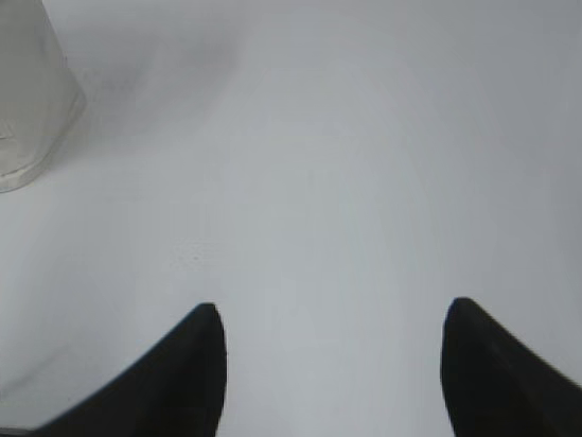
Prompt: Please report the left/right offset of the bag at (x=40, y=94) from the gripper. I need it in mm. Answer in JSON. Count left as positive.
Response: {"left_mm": 219}

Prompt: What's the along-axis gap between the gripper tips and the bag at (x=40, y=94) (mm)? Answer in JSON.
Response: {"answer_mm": 315}

